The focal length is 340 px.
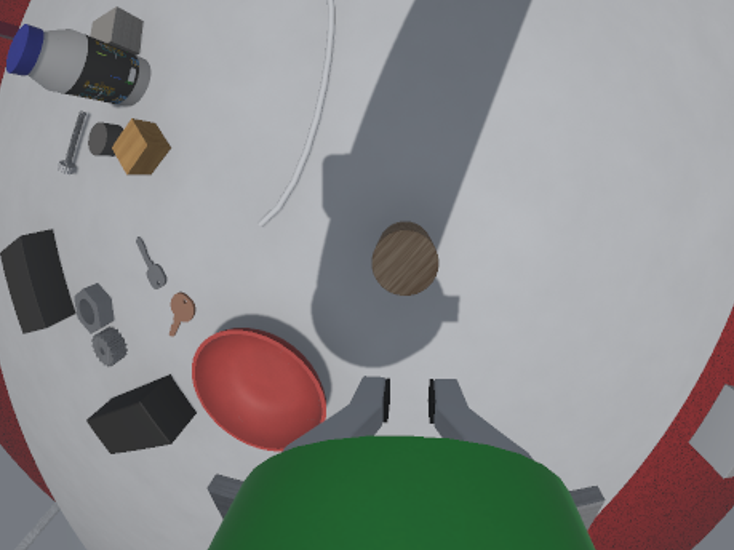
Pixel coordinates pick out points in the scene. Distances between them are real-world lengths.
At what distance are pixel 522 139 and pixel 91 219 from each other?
1.180 feet

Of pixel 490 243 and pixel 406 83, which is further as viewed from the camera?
pixel 490 243

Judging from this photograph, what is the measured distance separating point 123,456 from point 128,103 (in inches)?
16.02

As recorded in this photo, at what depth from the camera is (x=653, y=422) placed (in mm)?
235

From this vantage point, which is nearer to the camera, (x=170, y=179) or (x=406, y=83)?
(x=406, y=83)

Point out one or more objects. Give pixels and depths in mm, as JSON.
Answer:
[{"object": "bowl", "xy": [258, 387], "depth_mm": 252}, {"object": "cylinder", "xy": [405, 259], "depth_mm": 172}, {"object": "bottle", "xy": [87, 72], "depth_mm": 141}, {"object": "key", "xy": [181, 310], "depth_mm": 244}, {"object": "block", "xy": [141, 147], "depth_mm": 188}]

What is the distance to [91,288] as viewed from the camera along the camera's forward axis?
0.243 meters

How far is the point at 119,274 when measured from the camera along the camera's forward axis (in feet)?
0.813

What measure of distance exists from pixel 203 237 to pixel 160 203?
4.9 centimetres

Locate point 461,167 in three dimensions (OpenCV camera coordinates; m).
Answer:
(0.058, -0.067, 0.198)

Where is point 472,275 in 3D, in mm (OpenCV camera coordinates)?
(69, 1, 215)

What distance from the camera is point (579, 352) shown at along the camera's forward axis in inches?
8.74

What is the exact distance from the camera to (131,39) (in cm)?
18.2

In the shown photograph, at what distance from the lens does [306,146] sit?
0.658 ft

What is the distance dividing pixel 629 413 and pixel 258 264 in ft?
1.143

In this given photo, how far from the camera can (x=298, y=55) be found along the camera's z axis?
189 mm

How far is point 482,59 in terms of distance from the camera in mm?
178
